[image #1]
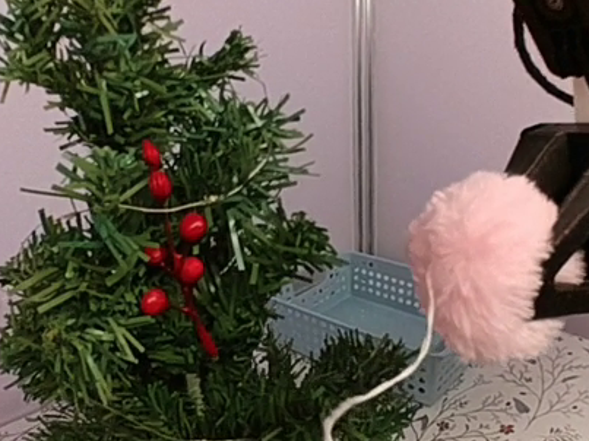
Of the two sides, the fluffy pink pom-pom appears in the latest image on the right.
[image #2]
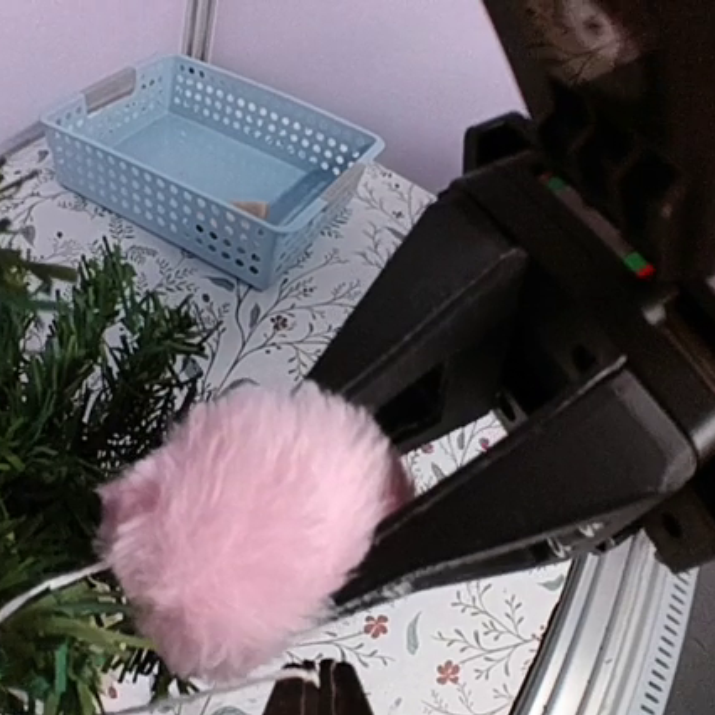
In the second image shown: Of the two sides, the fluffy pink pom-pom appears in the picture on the left.
